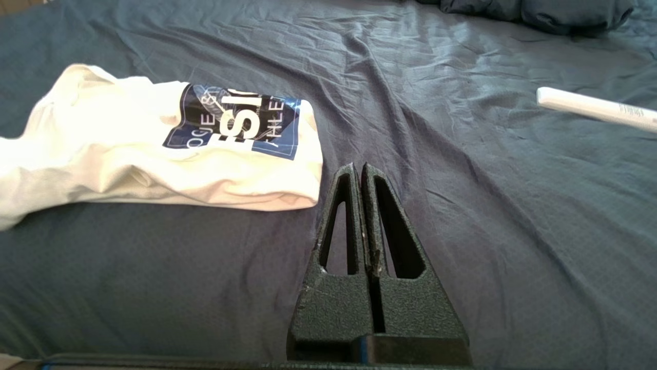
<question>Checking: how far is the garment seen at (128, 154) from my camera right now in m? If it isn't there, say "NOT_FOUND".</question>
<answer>0.32 meters.</answer>
